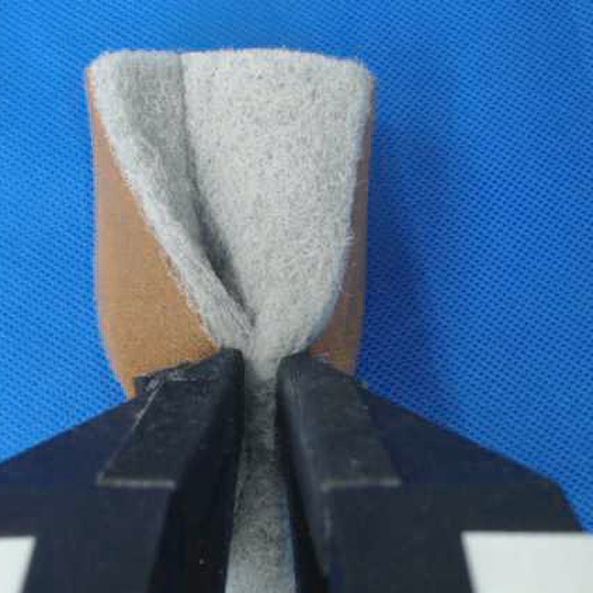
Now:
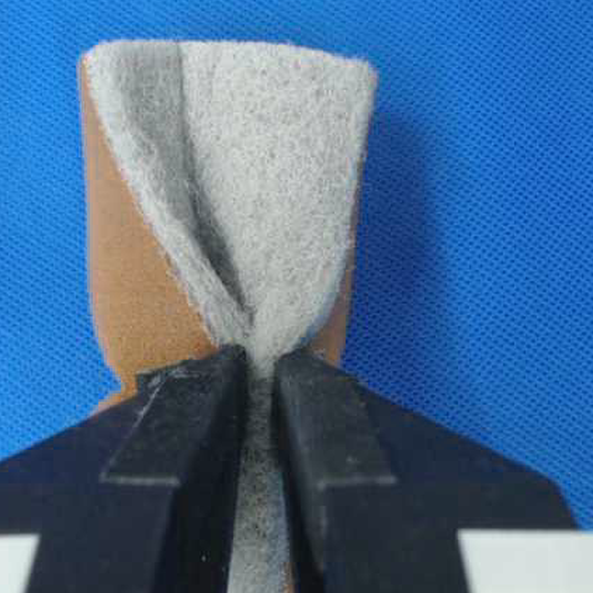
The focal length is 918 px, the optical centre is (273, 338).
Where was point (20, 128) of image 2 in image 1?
out of view
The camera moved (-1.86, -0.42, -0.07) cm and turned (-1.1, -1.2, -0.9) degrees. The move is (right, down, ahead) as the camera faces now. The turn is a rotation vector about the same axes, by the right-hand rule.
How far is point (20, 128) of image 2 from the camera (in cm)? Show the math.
In image 1: out of view, so can't triangulate
Estimated depth ~ 20.1 cm
